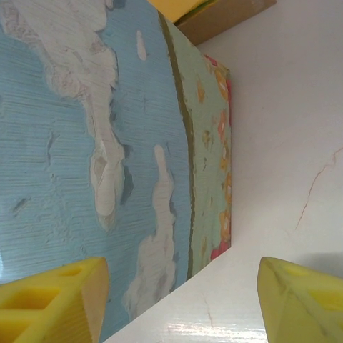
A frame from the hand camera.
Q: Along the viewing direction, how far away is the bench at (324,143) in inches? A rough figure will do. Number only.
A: 11
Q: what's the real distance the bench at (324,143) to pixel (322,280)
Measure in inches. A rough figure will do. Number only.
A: 10
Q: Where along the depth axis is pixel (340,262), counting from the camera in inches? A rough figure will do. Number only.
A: 11
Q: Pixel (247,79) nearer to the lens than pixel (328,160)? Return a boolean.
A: false
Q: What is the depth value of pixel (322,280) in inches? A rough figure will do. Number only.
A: 3
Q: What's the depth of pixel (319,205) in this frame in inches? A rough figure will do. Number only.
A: 11
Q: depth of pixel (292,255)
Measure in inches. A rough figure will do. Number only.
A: 11
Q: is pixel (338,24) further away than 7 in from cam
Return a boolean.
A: true
